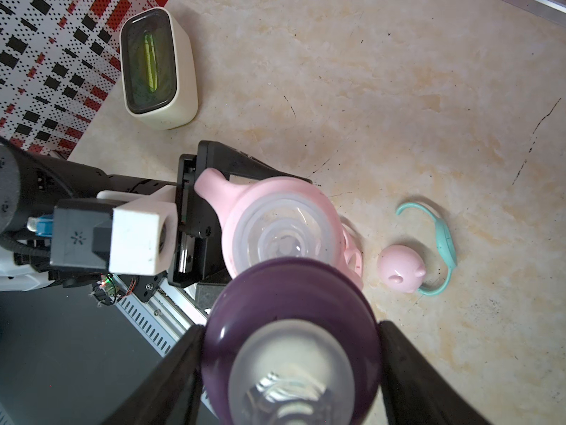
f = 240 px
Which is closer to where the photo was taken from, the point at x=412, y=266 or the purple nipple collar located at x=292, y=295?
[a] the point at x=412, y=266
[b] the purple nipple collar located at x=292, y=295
b
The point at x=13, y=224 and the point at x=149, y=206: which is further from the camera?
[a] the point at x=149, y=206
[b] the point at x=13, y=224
b
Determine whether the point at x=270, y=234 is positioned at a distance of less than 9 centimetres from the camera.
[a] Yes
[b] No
b
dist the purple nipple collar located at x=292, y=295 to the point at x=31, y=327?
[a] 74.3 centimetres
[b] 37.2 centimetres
a
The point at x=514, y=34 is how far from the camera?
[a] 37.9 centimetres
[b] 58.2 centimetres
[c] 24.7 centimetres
a
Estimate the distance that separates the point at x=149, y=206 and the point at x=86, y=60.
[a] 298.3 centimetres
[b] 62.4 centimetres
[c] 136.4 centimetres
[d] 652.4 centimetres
b
